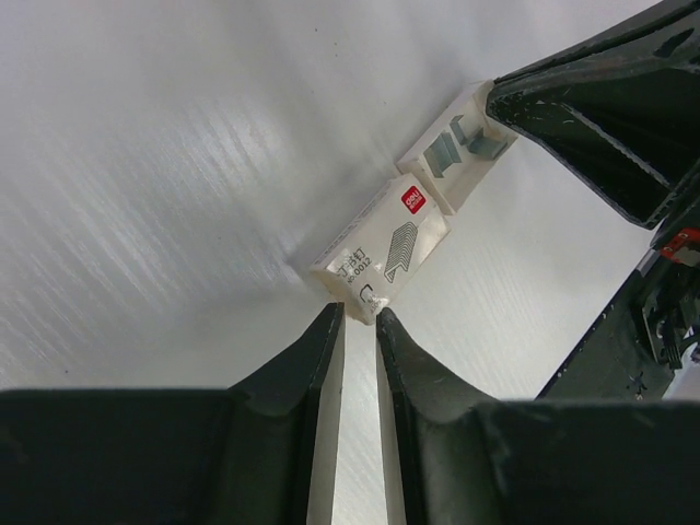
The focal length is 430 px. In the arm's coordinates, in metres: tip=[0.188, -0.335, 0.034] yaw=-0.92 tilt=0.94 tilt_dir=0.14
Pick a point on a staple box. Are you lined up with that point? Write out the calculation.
Staple box: at (383, 249)
Going straight down, the gripper lands at: (351, 315)
Gap right in the picture ~ 0.013 m
Gap up in the picture ~ 0.023 m
Picture right, in the arm's axes = (cos(yaw), sin(yaw)) = (cos(-0.92), sin(-0.92)) = (0.606, -0.796)
Picture up, in the arm's axes = (-sin(yaw), cos(yaw)) = (0.796, 0.606)
Move = gap right * picture right + gap up * picture up = 0.013 * (0.606, -0.796) + 0.023 * (0.796, 0.606) = (0.026, 0.004) m
Target = tip + move = (0.188, -0.335) + (0.026, 0.004) = (0.214, -0.331) m
Length of the move = sqrt(0.026**2 + 0.004**2) = 0.026 m
Lined up (within 0.02 m)? 0.026 >= 0.02, so no
